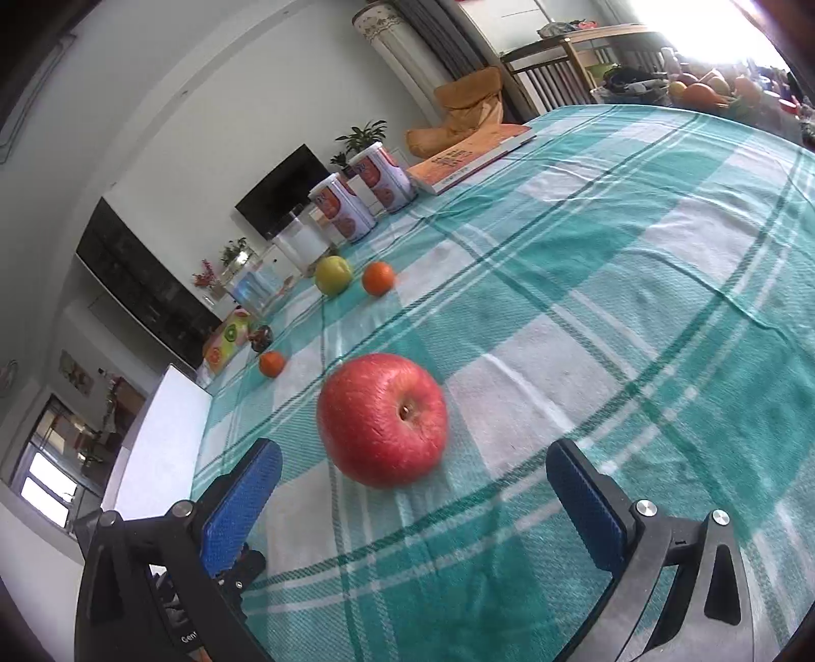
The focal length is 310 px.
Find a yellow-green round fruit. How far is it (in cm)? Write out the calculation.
Pixel: (332, 274)
Opposite edges: (317, 287), (347, 262)
Apparent span = sqrt((347 - 317)^2 + (287 - 262)^2) = 39 px
Actual span ≈ 5.0 cm
Distance = focal length * actual span / apparent span = 310 * 5.0 / 39 = 39.7 cm
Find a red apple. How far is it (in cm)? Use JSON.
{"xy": [380, 410], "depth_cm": 13.1}
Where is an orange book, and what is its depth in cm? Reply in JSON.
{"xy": [442, 171], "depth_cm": 43.8}
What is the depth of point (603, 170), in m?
0.24
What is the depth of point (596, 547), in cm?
6.4
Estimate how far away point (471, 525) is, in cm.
12.7
